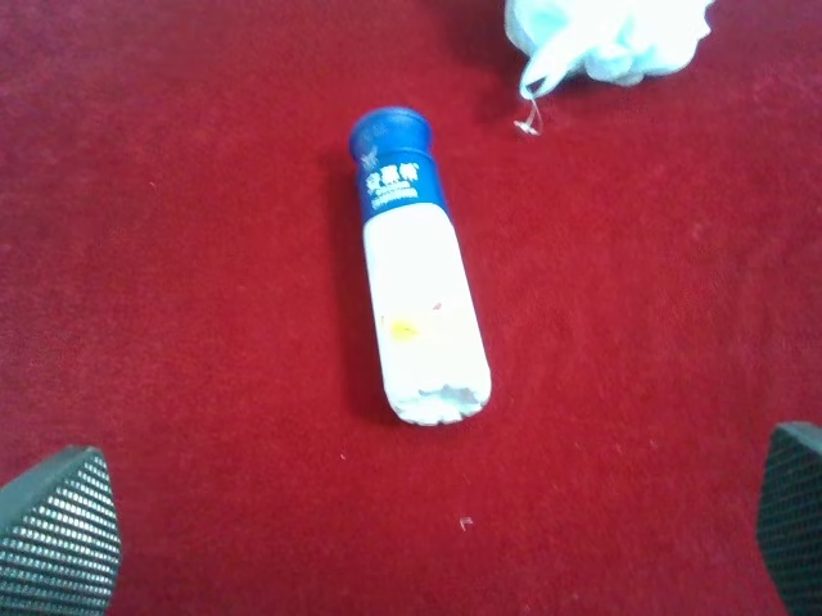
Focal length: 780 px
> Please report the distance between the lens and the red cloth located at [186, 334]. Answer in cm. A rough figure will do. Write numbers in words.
Forty-one centimetres.
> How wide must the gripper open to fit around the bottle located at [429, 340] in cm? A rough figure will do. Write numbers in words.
Five centimetres.
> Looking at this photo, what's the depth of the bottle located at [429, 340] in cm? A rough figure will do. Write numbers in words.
Thirty-six centimetres.
